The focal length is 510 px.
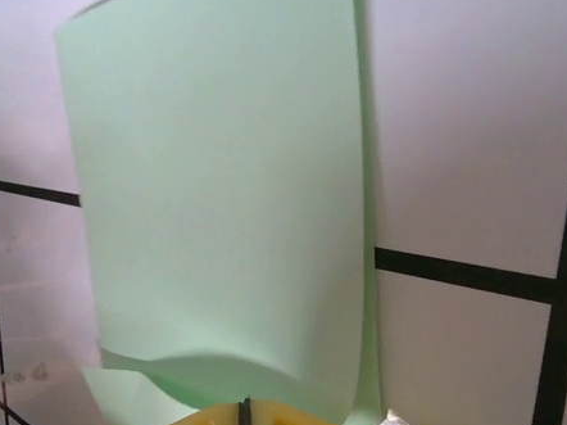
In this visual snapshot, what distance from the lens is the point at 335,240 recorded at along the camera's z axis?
10.0 centimetres

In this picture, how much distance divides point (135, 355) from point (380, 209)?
90 mm

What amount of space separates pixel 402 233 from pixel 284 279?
0.094 feet

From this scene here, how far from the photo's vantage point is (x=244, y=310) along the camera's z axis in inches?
4.60

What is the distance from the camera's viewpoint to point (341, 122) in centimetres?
9.7

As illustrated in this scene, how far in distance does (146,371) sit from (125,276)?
28mm

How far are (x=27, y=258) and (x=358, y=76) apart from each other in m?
0.144

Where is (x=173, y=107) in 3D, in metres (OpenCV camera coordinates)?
(-0.027, -0.026, 0.123)

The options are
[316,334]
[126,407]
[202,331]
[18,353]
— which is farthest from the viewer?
[18,353]

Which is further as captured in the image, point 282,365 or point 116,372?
point 116,372

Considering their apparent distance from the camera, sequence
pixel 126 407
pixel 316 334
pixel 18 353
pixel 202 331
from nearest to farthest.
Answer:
1. pixel 316 334
2. pixel 202 331
3. pixel 126 407
4. pixel 18 353

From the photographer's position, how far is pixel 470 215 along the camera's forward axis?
0.085m

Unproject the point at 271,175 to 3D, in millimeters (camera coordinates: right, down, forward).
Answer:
(-3, -8, 108)

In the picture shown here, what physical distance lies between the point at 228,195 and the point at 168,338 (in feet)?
0.152

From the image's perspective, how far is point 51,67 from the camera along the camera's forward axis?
0.506 ft

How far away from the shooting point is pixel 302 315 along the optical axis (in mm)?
107

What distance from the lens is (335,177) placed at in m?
0.099

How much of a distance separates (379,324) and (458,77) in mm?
45

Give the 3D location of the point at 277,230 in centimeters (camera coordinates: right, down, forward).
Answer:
(-0.1, 0.4, 10.8)

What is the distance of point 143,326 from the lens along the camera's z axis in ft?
0.462

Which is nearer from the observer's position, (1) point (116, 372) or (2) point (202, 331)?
(2) point (202, 331)

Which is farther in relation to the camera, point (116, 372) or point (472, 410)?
point (116, 372)

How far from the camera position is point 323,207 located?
10.1cm
